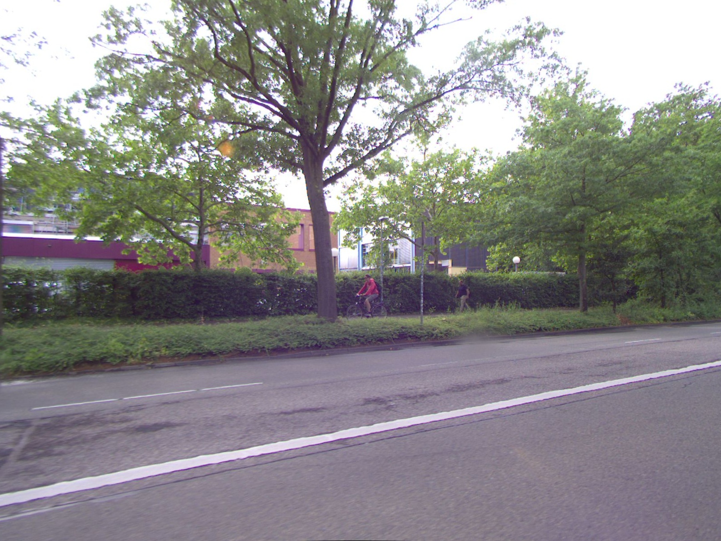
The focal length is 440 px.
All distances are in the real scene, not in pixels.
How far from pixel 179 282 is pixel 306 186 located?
26.0 feet

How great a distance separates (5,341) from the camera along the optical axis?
829cm

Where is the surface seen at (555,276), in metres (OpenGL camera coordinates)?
(13.19, -0.41, -30.00)

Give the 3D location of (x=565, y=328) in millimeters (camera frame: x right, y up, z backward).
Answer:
(7033, -1922, -15230)

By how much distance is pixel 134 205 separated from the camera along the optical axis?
67.8 ft

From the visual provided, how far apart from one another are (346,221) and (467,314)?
10091 mm

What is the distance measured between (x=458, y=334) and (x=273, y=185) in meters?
12.3

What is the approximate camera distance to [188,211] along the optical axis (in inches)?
903

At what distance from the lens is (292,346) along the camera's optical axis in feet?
34.0

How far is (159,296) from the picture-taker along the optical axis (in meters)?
17.2

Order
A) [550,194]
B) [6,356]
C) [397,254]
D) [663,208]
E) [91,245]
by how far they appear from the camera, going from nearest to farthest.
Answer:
[6,356]
[550,194]
[663,208]
[91,245]
[397,254]

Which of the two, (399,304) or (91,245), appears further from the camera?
(91,245)

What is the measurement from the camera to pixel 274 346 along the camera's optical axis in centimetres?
1041

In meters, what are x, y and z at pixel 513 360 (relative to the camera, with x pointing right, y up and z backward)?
(2.76, -1.57, -8.00)

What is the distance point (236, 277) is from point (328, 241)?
7.75 m

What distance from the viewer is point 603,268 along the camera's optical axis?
18.7m

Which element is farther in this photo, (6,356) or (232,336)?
(232,336)

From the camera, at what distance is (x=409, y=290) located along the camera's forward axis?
23.0 meters

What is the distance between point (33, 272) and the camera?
15.7 m

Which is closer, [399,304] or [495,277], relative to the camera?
[399,304]

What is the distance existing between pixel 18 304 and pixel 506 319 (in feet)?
54.1

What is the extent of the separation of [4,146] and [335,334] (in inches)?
337

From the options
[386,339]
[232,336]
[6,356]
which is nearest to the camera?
[6,356]
